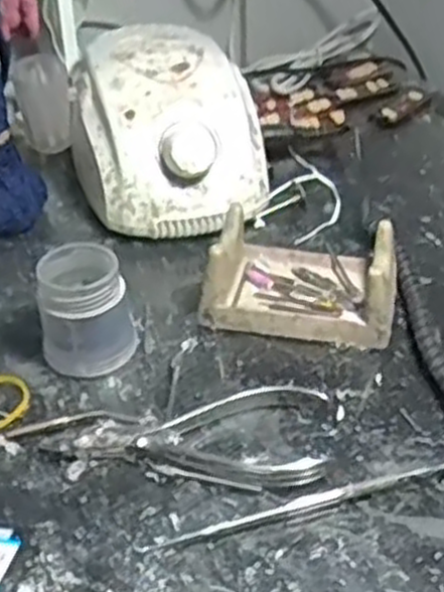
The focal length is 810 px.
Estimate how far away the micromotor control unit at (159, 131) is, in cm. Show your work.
Endpoints: (170, 24), (170, 239)
True size ~ 13.2 cm
Size in pixels = 239 - 24 = 215 px
Distance from the camera = focal length * true size / size in pixels = 810 * 13.2 / 215 = 49.7 cm
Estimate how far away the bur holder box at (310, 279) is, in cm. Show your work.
Endpoints: (208, 262), (397, 287)
True size ~ 10.2 cm
Size in pixels = sqrt((397 - 208)**2 + (287 - 262)**2) = 191 px
Distance from the camera = focal length * true size / size in pixels = 810 * 10.2 / 191 = 43.3 cm
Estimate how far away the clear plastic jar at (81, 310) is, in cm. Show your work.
Endpoints: (87, 242), (87, 378)
True size ~ 6.5 cm
Size in pixels = 378 - 242 = 136 px
Distance from the camera = focal length * true size / size in pixels = 810 * 6.5 / 136 = 38.7 cm
